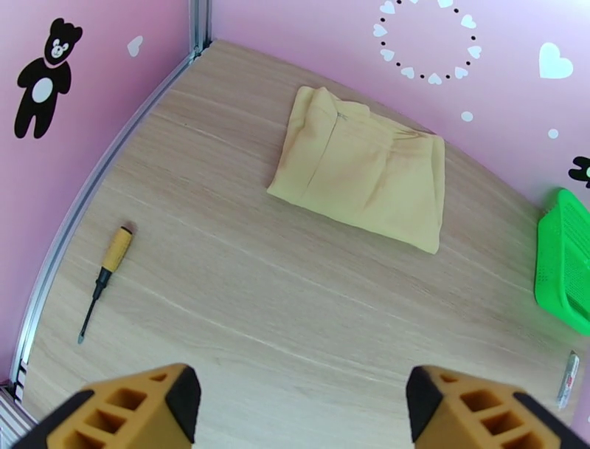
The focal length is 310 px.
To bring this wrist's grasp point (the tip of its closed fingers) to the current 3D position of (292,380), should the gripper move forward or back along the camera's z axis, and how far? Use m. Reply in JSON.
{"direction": "forward", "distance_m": 0.242}

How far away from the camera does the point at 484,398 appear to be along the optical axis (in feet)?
0.215

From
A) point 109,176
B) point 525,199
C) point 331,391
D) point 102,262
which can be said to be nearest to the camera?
point 102,262

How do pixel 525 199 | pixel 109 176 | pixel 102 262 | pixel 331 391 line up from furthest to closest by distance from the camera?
pixel 525 199, pixel 109 176, pixel 331 391, pixel 102 262

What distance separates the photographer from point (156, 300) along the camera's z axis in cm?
32.8

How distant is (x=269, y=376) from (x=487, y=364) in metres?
0.343

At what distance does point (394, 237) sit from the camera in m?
0.400

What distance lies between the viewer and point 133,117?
0.432m

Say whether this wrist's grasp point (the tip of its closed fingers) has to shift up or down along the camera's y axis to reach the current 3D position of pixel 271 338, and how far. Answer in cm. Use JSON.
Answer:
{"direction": "down", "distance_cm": 7.7}

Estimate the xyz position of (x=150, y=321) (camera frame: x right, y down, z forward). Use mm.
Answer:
(-174, 106, 319)

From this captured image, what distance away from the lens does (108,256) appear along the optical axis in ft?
1.024

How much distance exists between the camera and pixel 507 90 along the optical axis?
36.4cm

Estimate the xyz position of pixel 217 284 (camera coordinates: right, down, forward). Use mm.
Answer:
(-96, 63, 351)

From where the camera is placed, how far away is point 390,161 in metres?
0.419

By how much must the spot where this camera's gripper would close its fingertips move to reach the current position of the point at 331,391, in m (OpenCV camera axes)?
(0.035, 0.145, 0.247)

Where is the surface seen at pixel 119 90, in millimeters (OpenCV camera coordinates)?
(-277, -213, 372)

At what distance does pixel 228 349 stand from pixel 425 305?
0.267m

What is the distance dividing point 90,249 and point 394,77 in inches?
20.64

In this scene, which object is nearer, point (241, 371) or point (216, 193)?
point (241, 371)

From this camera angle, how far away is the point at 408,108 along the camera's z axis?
1.625 feet

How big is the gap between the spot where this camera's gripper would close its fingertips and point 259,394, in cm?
27.4

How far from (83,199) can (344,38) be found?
477 mm

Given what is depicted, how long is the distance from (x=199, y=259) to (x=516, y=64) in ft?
1.732

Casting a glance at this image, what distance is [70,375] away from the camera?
26.7 centimetres

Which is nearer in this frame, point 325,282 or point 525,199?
point 325,282

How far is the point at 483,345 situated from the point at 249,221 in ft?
1.321

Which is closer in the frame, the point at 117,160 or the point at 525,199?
the point at 117,160
